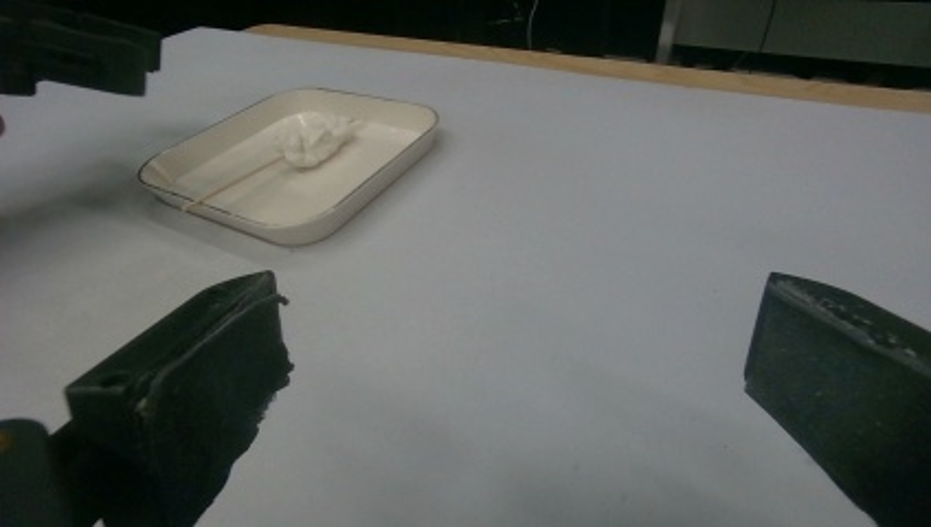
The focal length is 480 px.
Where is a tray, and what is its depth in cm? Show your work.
Location: (288, 203)
Opposite edges: (201, 214), (419, 105)
Apparent size = sqrt((419 - 201)^2 + (214 - 105)^2) = 244 px
Real size ≈ 15.6 cm
Distance = focal length * real size / apparent size = 480 * 15.6 / 244 = 30.7 cm
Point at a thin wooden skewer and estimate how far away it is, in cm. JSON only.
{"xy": [227, 185], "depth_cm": 29.7}
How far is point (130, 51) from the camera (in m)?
0.238
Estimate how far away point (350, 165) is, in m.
0.308
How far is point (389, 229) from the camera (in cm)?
25.7
